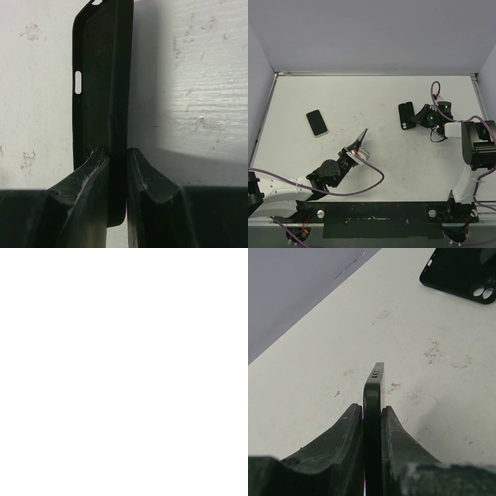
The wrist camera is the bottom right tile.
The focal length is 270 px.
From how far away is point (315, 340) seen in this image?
21.01 inches

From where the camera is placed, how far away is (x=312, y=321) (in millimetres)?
590

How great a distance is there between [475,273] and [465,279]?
0.051 ft

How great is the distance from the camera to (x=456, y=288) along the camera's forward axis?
40.3cm

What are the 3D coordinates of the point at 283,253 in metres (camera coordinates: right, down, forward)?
(-0.186, -0.251, 0.590)

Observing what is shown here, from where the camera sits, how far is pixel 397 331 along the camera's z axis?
426mm

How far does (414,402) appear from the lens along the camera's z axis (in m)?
0.329

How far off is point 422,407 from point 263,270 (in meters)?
0.471

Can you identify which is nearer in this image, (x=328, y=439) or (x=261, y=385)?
(x=328, y=439)

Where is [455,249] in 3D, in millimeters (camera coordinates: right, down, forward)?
(134, -195, 434)

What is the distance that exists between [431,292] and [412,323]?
68mm

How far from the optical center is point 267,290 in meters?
0.612

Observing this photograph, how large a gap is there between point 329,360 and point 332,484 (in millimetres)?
430

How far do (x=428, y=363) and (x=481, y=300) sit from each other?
114mm

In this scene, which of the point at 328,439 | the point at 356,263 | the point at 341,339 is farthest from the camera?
the point at 356,263

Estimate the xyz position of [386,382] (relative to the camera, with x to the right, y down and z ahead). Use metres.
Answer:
(0.021, 0.014, 0.372)

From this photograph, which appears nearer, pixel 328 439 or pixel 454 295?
pixel 328 439

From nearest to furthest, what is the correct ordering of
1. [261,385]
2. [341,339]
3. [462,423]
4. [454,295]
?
[462,423]
[454,295]
[341,339]
[261,385]

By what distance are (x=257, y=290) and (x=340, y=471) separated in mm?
624

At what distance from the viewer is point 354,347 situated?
458 mm

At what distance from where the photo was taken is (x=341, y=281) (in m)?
0.644

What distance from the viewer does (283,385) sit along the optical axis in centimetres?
49.9
